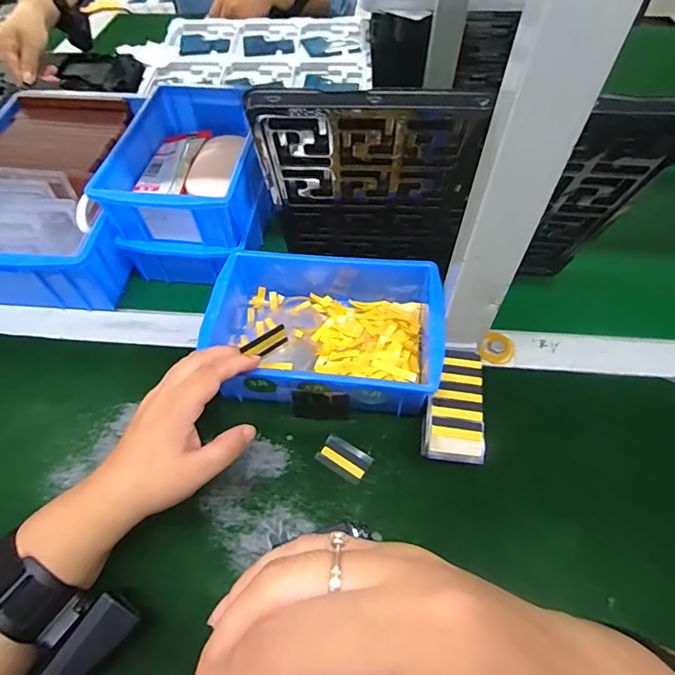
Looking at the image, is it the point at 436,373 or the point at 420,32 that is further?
the point at 420,32

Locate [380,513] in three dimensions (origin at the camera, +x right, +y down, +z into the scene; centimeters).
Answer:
(3.4, 13.8, 35.8)

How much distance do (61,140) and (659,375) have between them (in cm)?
71.4

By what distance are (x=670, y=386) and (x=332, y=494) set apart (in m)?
0.326

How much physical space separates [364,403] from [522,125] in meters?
0.231

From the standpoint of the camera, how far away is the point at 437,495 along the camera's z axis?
1.185 feet

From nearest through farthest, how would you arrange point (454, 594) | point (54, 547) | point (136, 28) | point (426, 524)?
point (454, 594) < point (54, 547) < point (426, 524) < point (136, 28)

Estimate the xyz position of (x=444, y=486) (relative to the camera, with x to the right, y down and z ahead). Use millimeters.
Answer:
(85, 119, 364)

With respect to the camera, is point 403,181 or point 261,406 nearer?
point 403,181

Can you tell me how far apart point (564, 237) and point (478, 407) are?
0.187 m

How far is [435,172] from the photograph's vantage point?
0.345 metres

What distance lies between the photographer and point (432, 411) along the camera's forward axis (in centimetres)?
37.0

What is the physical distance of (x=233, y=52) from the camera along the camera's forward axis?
2.252ft

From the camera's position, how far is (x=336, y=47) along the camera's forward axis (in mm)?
688

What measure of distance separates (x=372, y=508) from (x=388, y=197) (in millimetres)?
253

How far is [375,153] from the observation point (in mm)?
325

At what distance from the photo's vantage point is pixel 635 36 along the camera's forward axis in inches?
39.89

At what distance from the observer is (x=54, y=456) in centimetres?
38.7

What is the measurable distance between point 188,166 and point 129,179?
0.060 m

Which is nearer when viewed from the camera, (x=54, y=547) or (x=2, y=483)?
(x=54, y=547)

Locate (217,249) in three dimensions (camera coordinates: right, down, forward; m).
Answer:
(-0.116, -0.086, 0.442)

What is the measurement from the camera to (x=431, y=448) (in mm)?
355

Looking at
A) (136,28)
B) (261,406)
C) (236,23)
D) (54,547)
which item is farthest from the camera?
(136,28)
